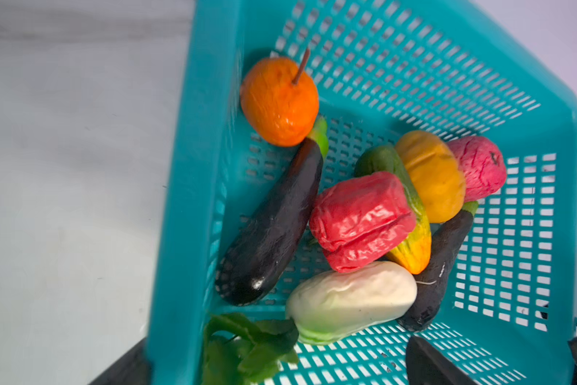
**What left-right shift would put the TCP in line with the teal basket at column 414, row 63?
(A) left: 10.3 centimetres
(B) right: 10.3 centimetres**
B

**How far from the camera would you say the teal basket is?
(A) 19.1 centimetres
(B) 9.7 centimetres**
A

**up or down, gripper frame, gripper line to the teal basket, how far
(A) down: 9.8 centimetres
(B) up: 9.8 centimetres**
B

